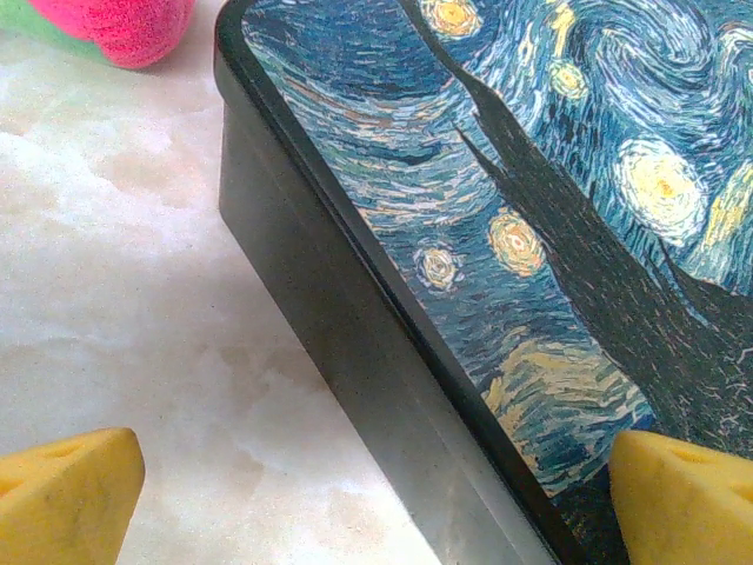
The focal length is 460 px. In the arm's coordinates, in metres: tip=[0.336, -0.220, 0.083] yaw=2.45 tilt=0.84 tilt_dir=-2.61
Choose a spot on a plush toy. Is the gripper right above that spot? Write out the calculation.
Plush toy: pixel (130, 34)
Where the gripper would land: (298, 448)
Error right in the image ≈ -0.065 m
Error up in the image ≈ 0.112 m
Image right, in the arm's axes = (cos(yaw), sin(yaw)) = (cos(2.45), sin(2.45)) = (-0.770, 0.638)
Image up, in the arm's axes = (-sin(yaw), cos(yaw)) = (-0.638, -0.770)
Move = error right × image right + error up × image up = -0.065 × (-0.770, 0.638) + 0.112 × (-0.638, -0.770) = (-0.021, -0.128) m
New position = tip + move = (0.336, -0.220) + (-0.021, -0.128) = (0.315, -0.348) m
Distance to move = √((-0.021)² + (-0.128)²) = 0.130 m
Lined up (within 0.02 m)? 0.130 ≥ 0.02, so no
